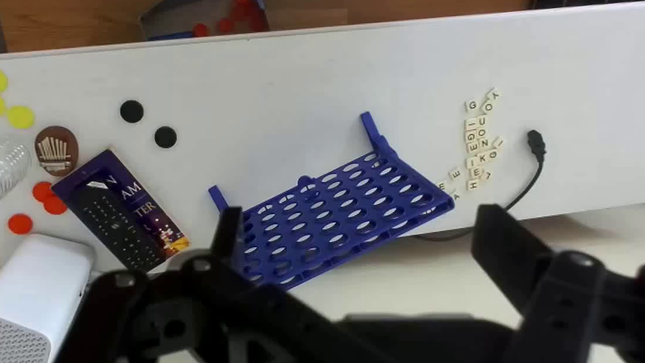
1. If the goal is to get the black remote farther from the photo's vertical midline, should I tap its right or left side?
right
2. Would lifting the black disc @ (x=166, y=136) straight up in the picture leave it on the left side of the image?
yes
3. Counting pixel columns from the left edge, does the black remote come before the middle column?
yes
4. Of the left or right border of the picture, which does the black disc sit nearer to?
left
